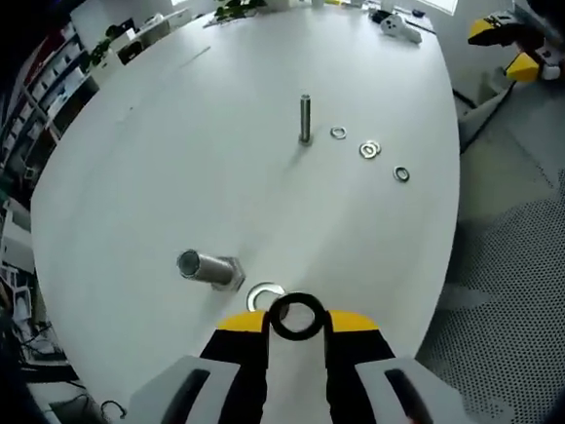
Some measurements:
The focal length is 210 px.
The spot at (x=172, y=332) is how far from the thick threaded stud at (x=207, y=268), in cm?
10.8 centimetres

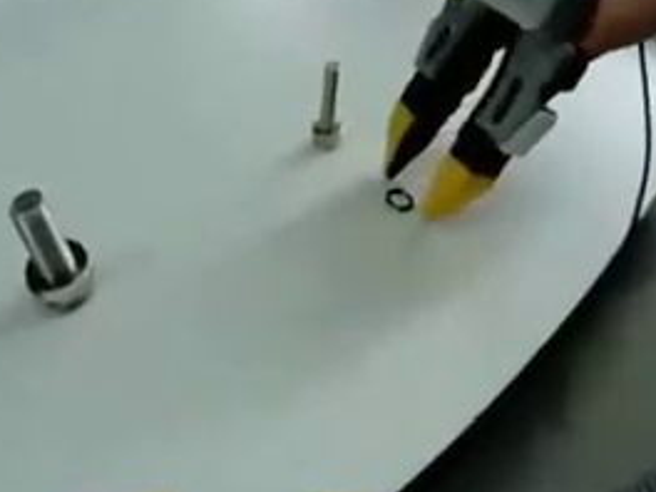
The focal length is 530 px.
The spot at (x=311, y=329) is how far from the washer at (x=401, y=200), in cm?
10.8 centimetres

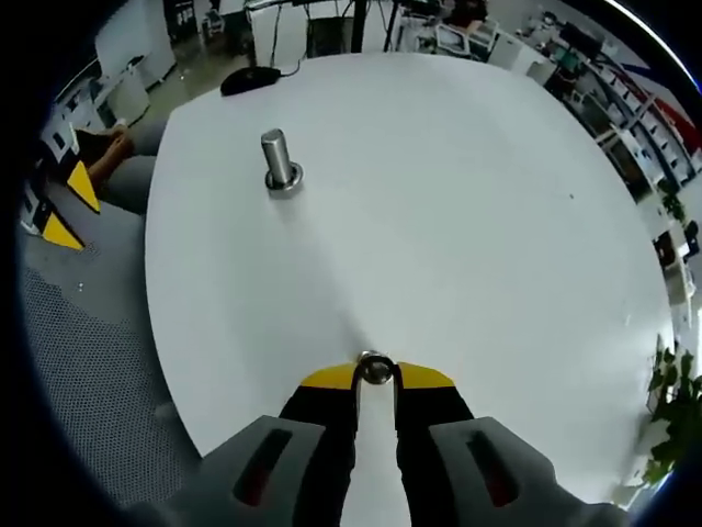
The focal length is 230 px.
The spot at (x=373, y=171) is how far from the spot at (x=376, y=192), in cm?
2.8 centimetres

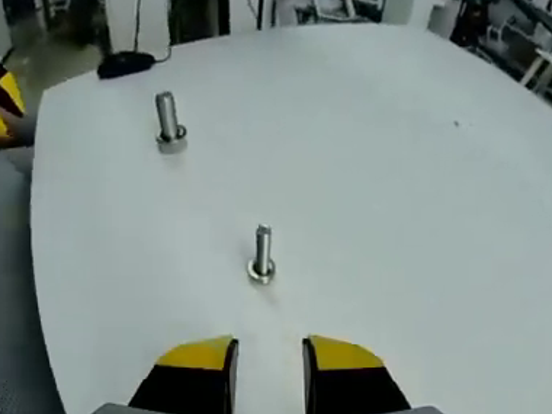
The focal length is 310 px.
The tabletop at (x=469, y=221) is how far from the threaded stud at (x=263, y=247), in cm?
23.9 centimetres

